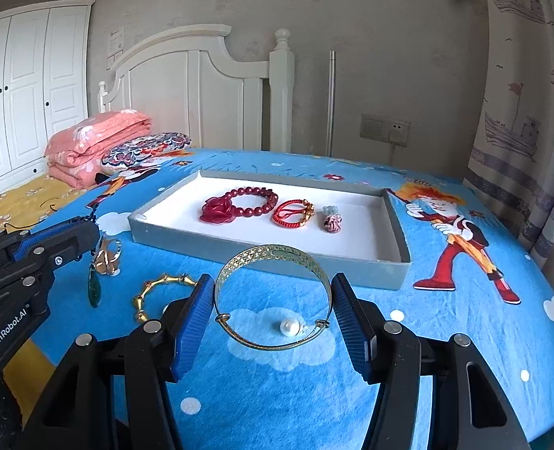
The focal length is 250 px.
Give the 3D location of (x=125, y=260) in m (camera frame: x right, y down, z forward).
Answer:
(-0.164, 0.040, 0.229)

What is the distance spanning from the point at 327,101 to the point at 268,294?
81.3 cm

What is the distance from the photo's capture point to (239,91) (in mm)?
886

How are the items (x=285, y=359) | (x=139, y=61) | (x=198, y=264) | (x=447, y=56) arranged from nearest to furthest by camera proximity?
(x=285, y=359)
(x=198, y=264)
(x=447, y=56)
(x=139, y=61)

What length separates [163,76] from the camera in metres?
1.007

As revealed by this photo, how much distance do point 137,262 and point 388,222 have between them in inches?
11.48

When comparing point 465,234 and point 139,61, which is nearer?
point 465,234

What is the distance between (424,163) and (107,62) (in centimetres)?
212.8

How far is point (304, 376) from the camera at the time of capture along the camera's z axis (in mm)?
137

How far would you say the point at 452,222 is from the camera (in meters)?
0.315

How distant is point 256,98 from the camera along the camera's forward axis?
86.9cm

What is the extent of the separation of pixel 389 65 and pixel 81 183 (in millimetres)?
1356

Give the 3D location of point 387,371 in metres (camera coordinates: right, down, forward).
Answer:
(0.030, 0.039, 0.053)

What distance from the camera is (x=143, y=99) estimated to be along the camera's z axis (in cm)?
113.3

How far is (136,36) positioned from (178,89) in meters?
0.664

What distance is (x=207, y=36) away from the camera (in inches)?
31.93

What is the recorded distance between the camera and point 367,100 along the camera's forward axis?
2.436 ft

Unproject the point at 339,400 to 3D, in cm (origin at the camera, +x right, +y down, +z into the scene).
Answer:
(3.9, 10.8, 12.0)

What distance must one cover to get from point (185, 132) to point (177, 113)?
4.56 inches

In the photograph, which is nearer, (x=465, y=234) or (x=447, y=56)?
(x=465, y=234)

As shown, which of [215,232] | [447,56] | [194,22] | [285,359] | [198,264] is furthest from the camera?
[194,22]

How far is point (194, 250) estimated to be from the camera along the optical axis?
23.4 centimetres
